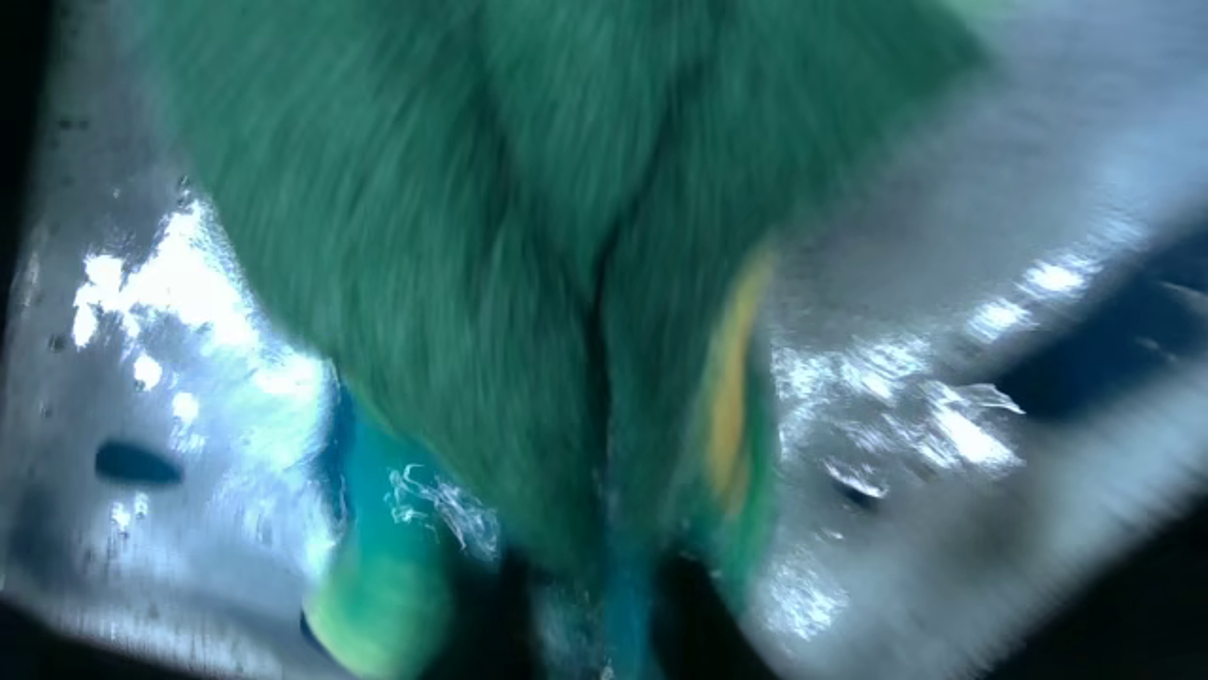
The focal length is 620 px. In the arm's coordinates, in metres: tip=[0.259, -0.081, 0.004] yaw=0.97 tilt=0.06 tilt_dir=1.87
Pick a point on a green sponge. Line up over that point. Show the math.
Green sponge: pixel (510, 246)
Going straight down, the gripper lands at: (597, 507)
Gap right in the image: about -0.012 m
Gap up in the image: about 0.048 m
Image right, in the arm's axes = (cos(yaw), sin(yaw)) = (cos(0.97), sin(0.97)) = (0.565, 0.825)
Image up, in the arm's axes = (-sin(yaw), cos(yaw)) = (-0.825, 0.565)
Move = gap right * image right + gap up * image up = -0.012 * (0.565, 0.825) + 0.048 * (-0.825, 0.565) = (-0.046, 0.017) m
Target = tip + move = (0.259, -0.081) + (-0.046, 0.017) = (0.213, -0.064) m
Length of the move = sqrt((-0.046)^2 + 0.017^2) = 0.049 m
Lined up to begin with (within 0.02 m)? 0.049 >= 0.02, so no
